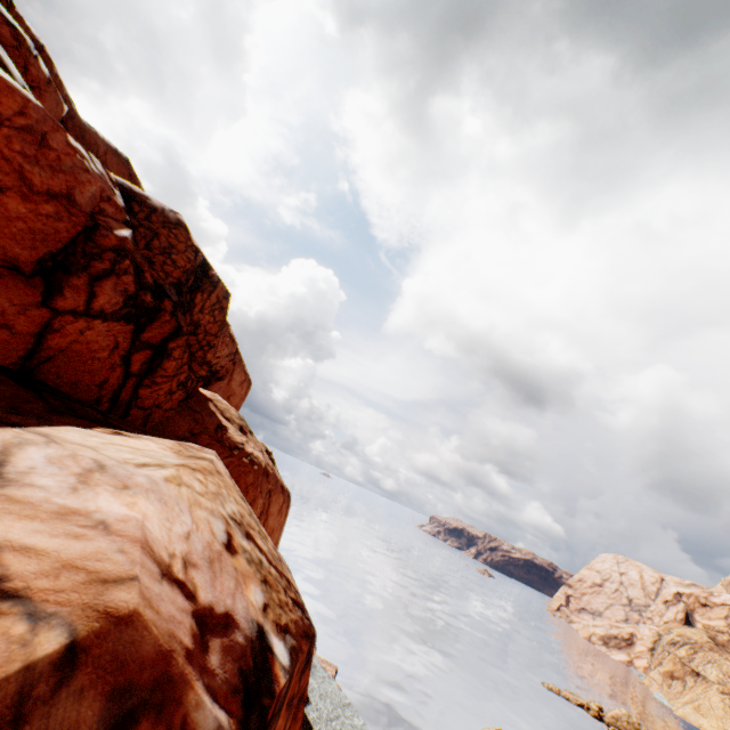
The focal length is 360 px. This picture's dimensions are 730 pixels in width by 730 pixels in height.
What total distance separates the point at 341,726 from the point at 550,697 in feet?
139

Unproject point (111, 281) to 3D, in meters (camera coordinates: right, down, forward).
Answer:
(-7.52, -2.49, 10.82)

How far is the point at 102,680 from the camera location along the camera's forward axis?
290 cm

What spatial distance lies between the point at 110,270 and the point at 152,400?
17.2 feet

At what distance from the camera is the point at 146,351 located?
1273cm

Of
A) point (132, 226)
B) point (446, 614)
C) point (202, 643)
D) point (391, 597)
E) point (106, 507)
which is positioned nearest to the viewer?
point (202, 643)

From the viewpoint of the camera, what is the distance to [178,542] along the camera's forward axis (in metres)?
4.96

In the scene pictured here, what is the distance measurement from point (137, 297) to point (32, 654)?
10955mm

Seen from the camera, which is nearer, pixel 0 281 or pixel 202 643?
pixel 202 643

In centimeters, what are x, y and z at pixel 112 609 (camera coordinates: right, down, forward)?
(-223, 216, 322)

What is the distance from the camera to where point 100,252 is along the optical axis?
412 inches

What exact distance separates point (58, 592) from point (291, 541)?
254 ft

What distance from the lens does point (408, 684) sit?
37312 millimetres

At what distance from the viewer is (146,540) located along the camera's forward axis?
428 cm

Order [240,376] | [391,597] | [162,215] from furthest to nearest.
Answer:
[391,597] → [240,376] → [162,215]

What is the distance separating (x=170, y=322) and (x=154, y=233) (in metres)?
3.35

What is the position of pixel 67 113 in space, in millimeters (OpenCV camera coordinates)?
(-17630, -14923, 21656)

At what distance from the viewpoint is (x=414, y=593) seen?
73.4 meters

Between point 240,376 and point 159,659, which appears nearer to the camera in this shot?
point 159,659

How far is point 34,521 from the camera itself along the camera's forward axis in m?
3.77

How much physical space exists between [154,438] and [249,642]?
5.29m

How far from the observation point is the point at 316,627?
1607 inches

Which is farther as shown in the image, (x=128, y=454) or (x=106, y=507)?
(x=128, y=454)
